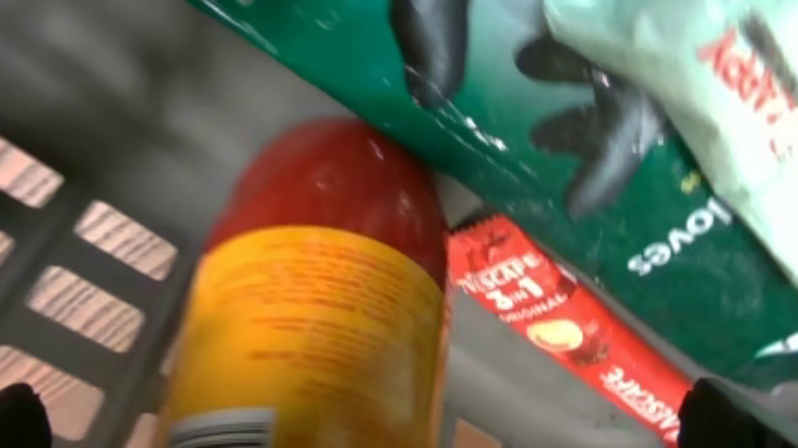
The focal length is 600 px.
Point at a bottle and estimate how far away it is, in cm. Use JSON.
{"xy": [295, 443], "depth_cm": 9.1}
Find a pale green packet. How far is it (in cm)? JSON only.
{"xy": [784, 15], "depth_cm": 9.6}
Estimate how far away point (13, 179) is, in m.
0.15
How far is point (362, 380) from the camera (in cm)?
10.1
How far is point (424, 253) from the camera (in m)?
0.13
